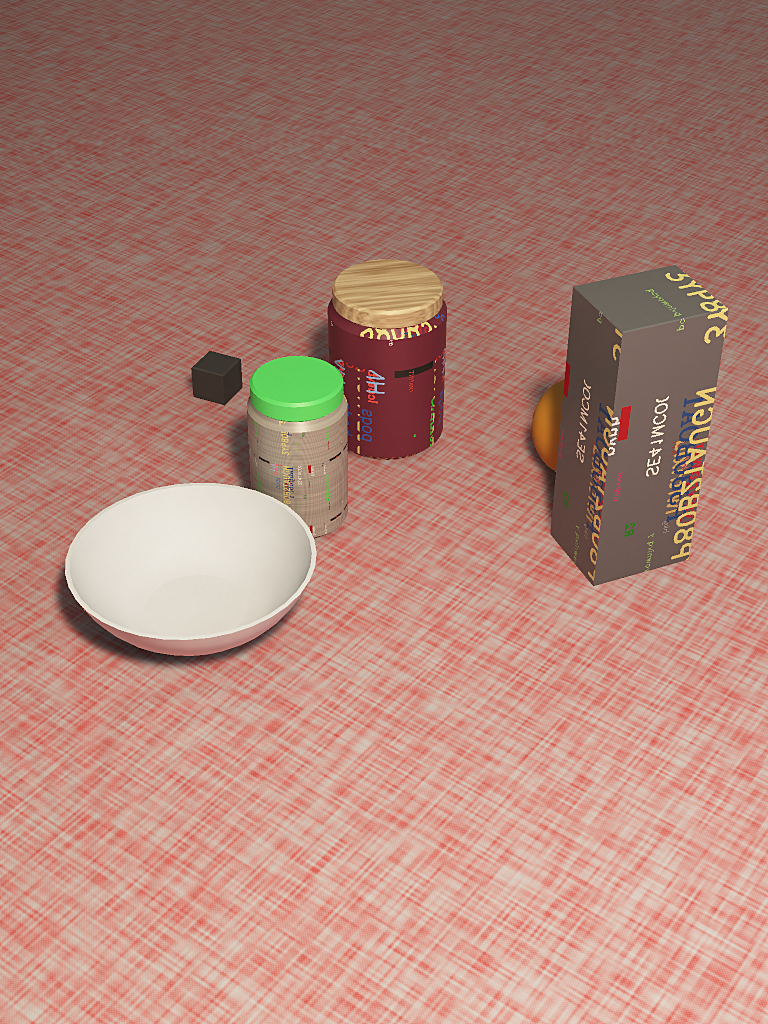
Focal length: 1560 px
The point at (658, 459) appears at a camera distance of 100.6 cm.
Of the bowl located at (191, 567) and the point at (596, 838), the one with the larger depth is the bowl located at (191, 567).
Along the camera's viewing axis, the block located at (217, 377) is 121.0 cm out.
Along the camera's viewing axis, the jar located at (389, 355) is 110.5 cm out.
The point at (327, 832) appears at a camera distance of 87.8 cm.
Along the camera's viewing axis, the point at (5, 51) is 181.4 cm out.
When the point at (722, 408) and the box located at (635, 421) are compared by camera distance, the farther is the point at (722, 408).
